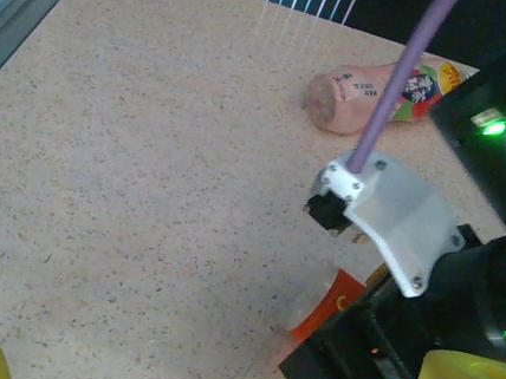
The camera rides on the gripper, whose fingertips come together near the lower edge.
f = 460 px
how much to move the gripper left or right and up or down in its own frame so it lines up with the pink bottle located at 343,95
right 0.128 m, then down 0.036 m
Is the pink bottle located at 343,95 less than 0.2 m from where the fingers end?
no
